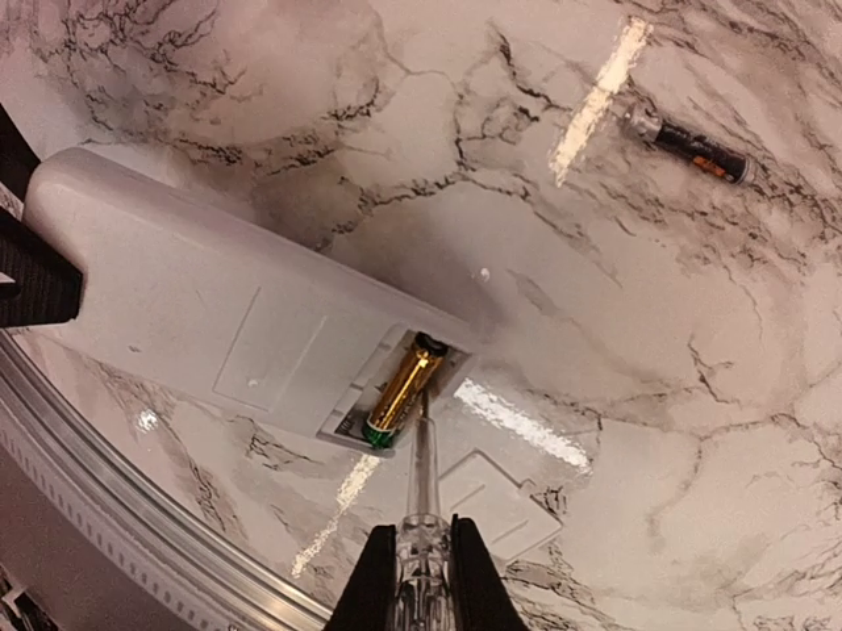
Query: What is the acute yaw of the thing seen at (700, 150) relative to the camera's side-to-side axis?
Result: approximately 18 degrees
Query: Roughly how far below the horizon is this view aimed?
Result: approximately 70 degrees
